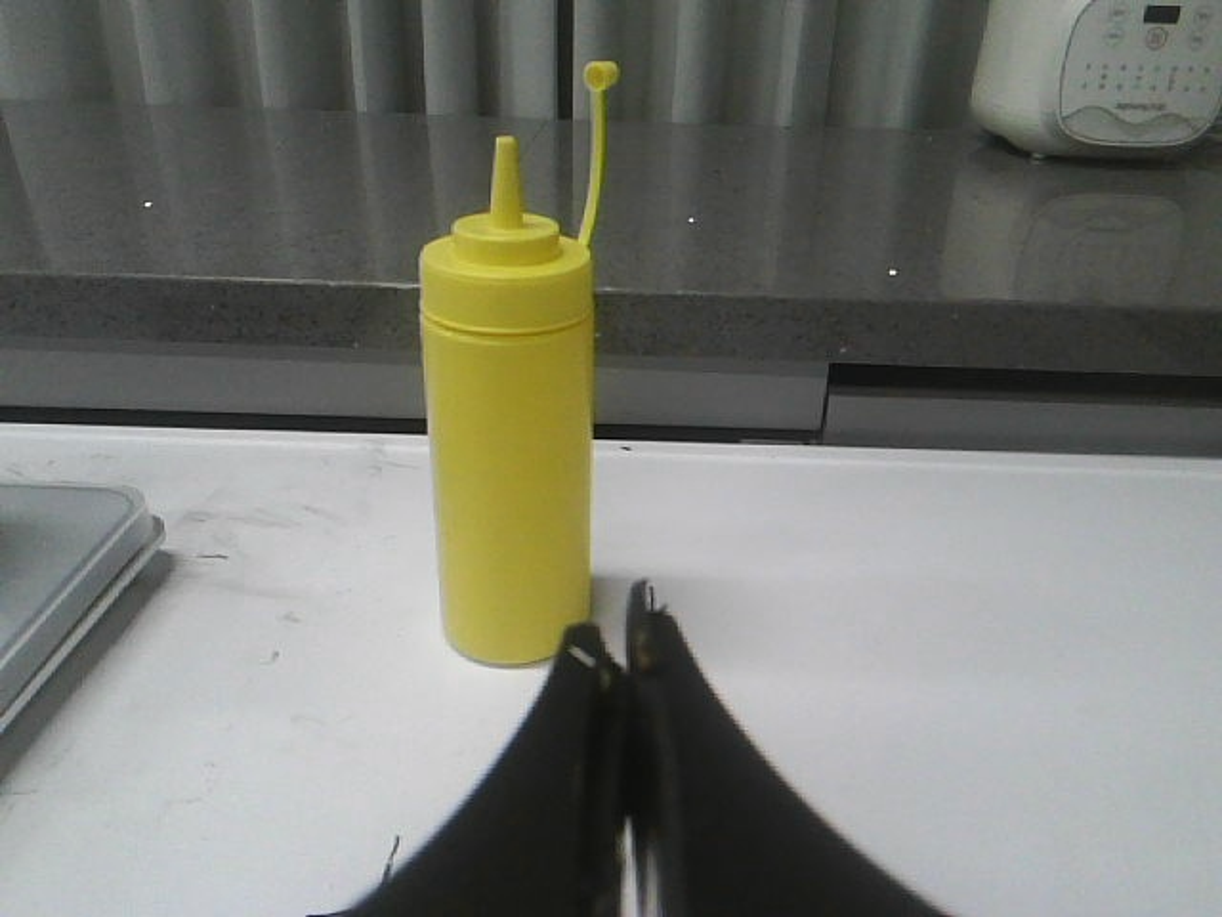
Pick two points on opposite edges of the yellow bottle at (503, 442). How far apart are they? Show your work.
Real size ≈ 18.9 cm
Edges: (492, 661), (519, 167)
Size in the image = √((519 - 492)² + (661 - 167)²) = 495 px
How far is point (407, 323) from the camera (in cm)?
52.2
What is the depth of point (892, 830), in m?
0.312
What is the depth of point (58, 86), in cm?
108.0
